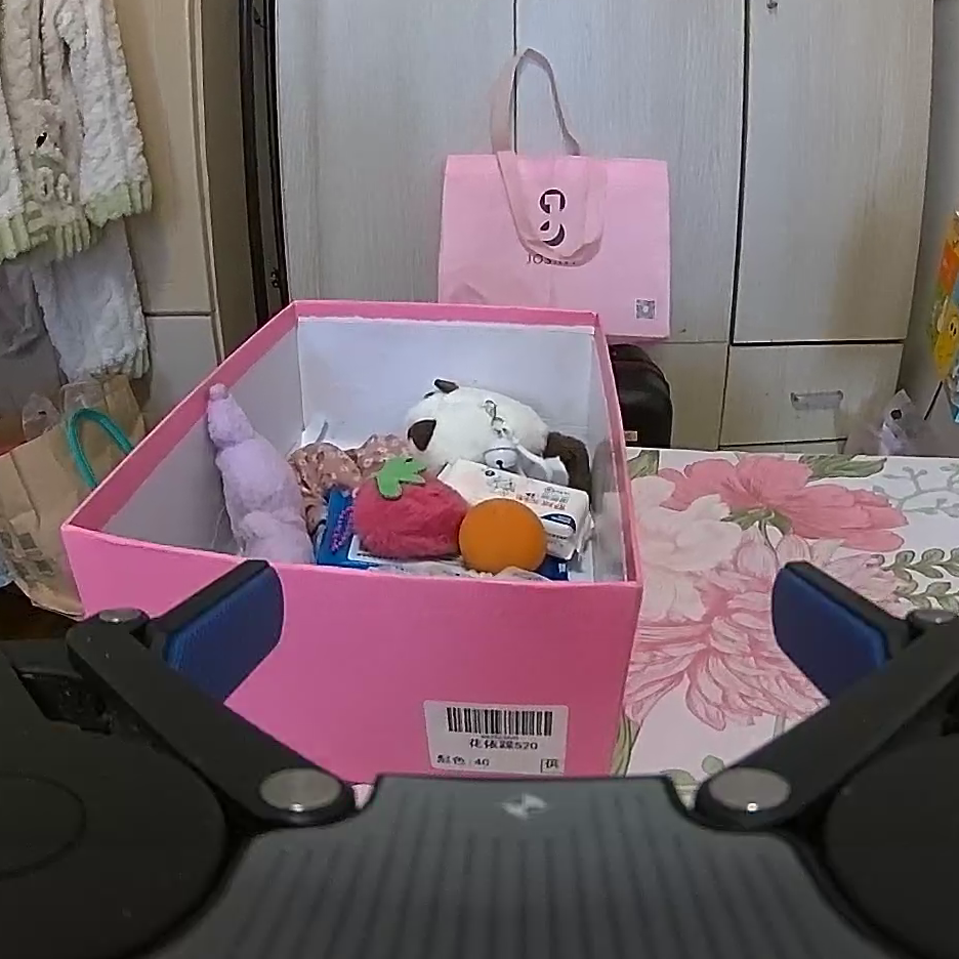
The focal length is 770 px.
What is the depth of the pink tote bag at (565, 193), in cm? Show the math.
Real span ≈ 31.2 cm
Endpoints: (442, 186), (668, 199)
Span in the image = sqrt((668 - 442)^2 + (199 - 186)^2) = 226 px
Depth = focal length * real span / span in the image = 770 * 31.2 / 226 = 106.3 cm
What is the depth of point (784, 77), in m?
1.06
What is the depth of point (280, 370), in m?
0.47
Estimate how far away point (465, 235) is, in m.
1.03
